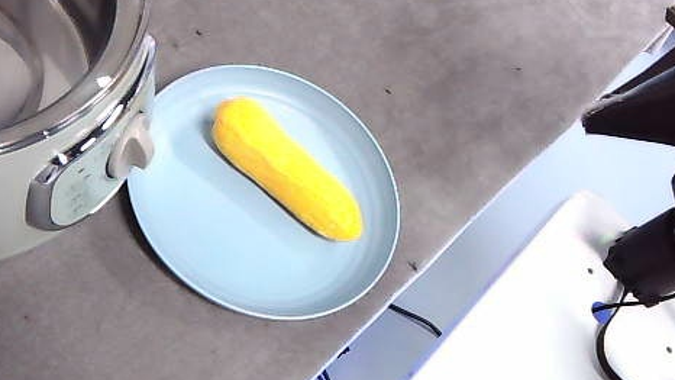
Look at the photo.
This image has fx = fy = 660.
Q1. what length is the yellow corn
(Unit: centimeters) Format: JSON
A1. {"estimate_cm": 13.1}

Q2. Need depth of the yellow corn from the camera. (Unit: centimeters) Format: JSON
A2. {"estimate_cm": 45.0}

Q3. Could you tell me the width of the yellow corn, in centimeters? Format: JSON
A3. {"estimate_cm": 3.8}

